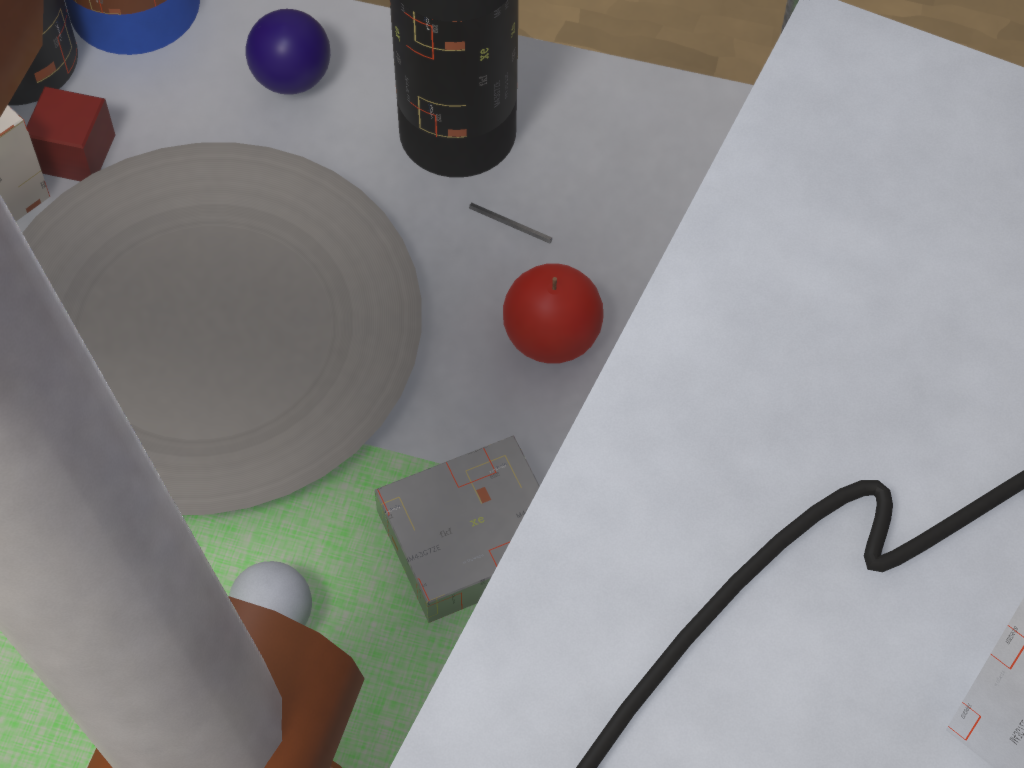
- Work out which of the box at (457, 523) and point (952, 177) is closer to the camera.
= point (952, 177)
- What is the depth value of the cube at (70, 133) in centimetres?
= 119.3
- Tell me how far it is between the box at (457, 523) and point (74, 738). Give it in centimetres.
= 23.7
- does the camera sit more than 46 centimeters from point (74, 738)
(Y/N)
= Y.
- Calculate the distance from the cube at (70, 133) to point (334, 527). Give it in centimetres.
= 30.6
